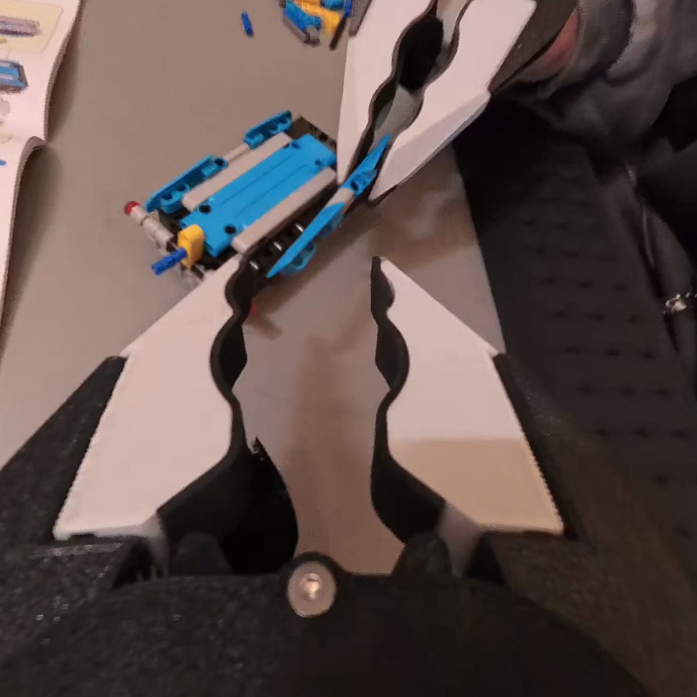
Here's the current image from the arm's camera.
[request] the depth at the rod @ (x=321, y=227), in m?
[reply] Around 0.176 meters.
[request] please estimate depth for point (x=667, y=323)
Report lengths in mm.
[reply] 305 millimeters, roughly.
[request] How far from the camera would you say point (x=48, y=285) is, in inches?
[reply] The camera is 7.7 inches from point (x=48, y=285).
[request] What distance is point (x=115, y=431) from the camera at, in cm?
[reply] Maybe 7.5 centimeters.
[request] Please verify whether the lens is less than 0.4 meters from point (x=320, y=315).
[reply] Yes
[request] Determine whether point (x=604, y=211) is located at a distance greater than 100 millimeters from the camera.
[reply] Yes
